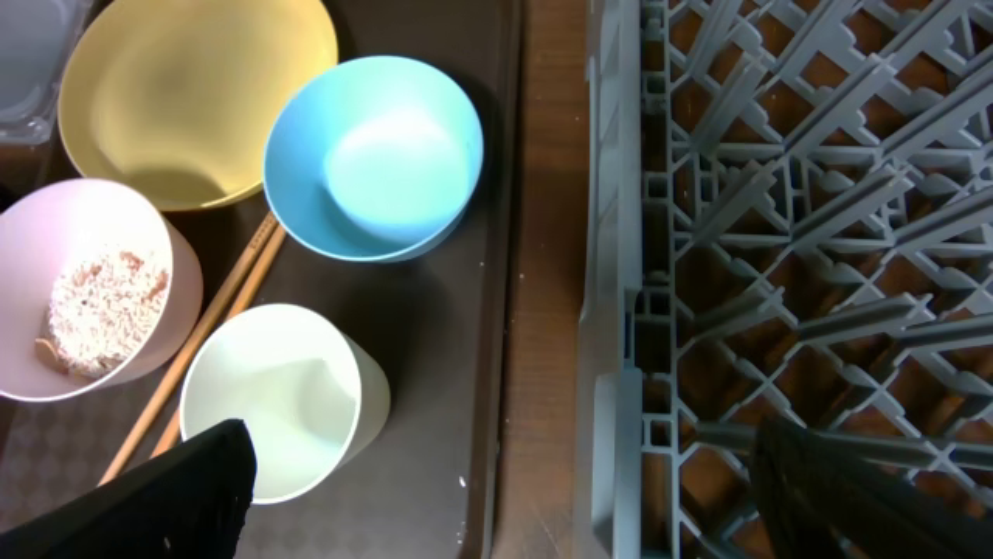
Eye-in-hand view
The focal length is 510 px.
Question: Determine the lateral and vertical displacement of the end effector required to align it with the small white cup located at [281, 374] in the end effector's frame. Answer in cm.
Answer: 11 centimeters to the left, 8 centimeters down

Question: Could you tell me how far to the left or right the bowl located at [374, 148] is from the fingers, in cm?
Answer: 7 centimeters to the left

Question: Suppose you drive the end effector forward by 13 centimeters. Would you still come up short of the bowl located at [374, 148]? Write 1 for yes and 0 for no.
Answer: 1

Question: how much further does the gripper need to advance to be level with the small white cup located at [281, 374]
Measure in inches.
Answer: Approx. 5 inches

